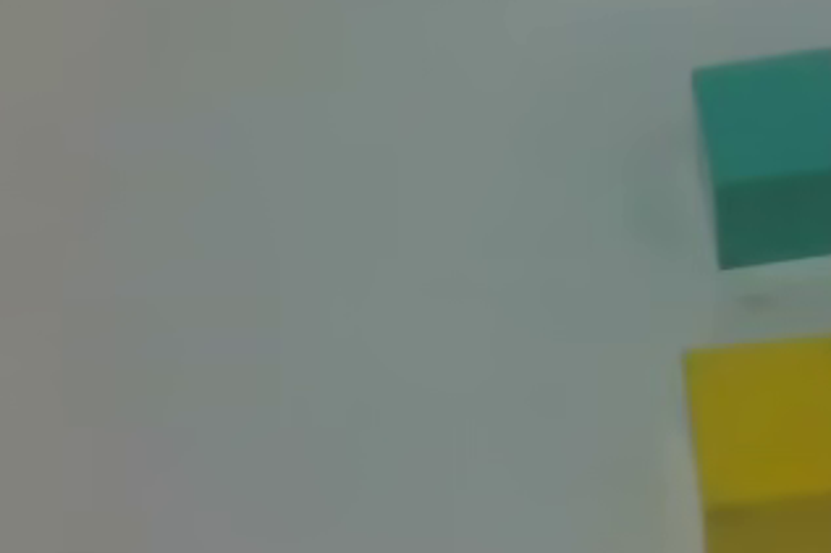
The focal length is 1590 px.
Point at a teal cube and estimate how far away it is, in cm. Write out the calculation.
Pixel: (785, 140)
Endpoints: (772, 59), (801, 258)
Size in the image = √((801 - 772)² + (258 - 59)²) = 201 px
True size ≈ 5.0 cm
Depth = focal length × true size / size in the image = 1590 × 5.0 / 201 = 39.6 cm
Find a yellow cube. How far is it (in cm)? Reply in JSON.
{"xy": [785, 438], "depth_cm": 34.0}
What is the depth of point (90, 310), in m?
0.417
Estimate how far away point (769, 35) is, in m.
0.451
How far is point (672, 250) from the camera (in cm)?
41.1
